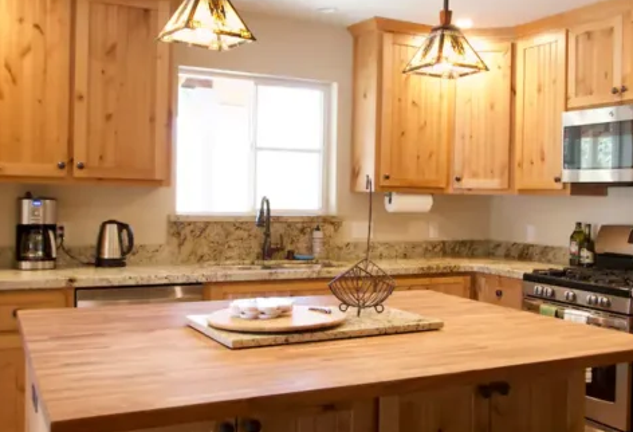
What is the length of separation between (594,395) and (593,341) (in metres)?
1.75

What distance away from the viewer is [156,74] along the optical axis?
13.0 ft

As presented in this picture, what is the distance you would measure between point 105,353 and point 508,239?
12.4ft

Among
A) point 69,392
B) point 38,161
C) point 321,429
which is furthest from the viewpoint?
point 38,161

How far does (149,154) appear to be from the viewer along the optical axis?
3955 mm

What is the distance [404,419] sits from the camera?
198cm

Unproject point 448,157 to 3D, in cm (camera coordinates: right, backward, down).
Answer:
(90, -467, -39)

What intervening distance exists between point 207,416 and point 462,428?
95 centimetres

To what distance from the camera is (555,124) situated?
417 centimetres

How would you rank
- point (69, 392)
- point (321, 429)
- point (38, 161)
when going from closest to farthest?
point (69, 392), point (321, 429), point (38, 161)

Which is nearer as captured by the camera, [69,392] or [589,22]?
[69,392]

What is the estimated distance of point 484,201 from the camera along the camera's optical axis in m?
5.24

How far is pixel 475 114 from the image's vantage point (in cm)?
461

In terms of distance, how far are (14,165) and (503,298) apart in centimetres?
282

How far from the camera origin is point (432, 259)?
5.00 meters

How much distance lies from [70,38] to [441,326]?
2.63 m

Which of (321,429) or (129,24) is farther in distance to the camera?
(129,24)

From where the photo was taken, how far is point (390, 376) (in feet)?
5.16

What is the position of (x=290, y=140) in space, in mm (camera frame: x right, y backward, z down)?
(-156, -4693, -502)

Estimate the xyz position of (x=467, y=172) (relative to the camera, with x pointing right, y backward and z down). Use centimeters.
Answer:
(103, -464, -29)

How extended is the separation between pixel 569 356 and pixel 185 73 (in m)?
3.19

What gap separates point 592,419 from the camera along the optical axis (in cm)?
350

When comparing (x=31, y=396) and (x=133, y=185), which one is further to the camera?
(x=133, y=185)
